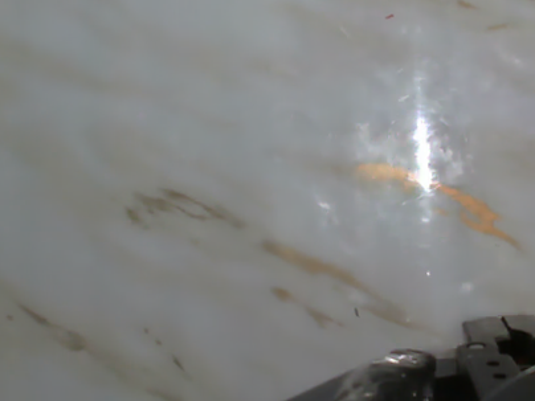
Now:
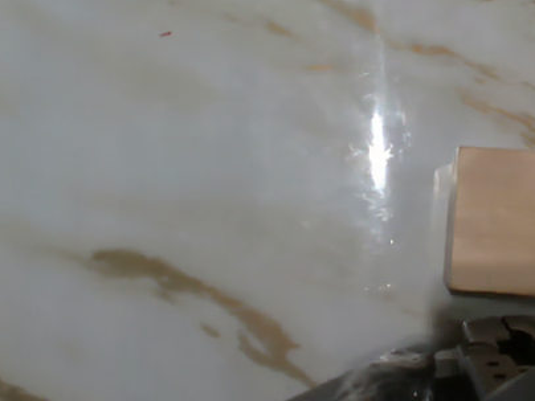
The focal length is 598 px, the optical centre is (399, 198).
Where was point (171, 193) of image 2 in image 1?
[403, 121]
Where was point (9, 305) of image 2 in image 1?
[302, 204]
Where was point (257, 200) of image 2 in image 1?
[462, 120]
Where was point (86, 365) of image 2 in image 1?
[358, 239]
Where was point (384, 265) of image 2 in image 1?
out of view
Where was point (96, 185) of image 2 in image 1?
[352, 120]
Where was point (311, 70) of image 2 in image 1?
[491, 29]
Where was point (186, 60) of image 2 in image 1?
[404, 31]
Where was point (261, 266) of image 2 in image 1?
[469, 164]
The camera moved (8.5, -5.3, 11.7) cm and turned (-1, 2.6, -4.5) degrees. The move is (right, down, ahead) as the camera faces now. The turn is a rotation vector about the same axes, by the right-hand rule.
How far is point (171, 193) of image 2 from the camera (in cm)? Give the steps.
Match in image 1: (403, 121)
Lens distortion: small
Without the rotation = (403, 121) rotated by (1, -2.6, 4.5) degrees = (382, 110)
Shift in x = 382 - 171 = 211 px
Pixels from centre = 382 - 399 = -17 px
Depth = (focal length * move right - pixels from centre * move ahead) / shift = (598 * 8.5 - (-17) * 11.7) / 211 = (5083 - (-198.9)) / 211 = 5281.9 / 211 = 25.0 cm
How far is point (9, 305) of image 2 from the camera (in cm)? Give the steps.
Match in image 1: (302, 204)
Lens distortion: small
Without the rotation = (302, 204) rotated by (1, -2.6, 4.5) degrees = (274, 185)
Shift in x = 274 - 9 = 265 px
Pixels from centre = 274 - 399 = -125 px
Depth = (focal length * move right - pixels from centre * move ahead) / shift = (598 * 8.5 - (-125) * 11.7) / 265 = (5083 - (-1462.5)) / 265 = 6545.5 / 265 = 24.7 cm
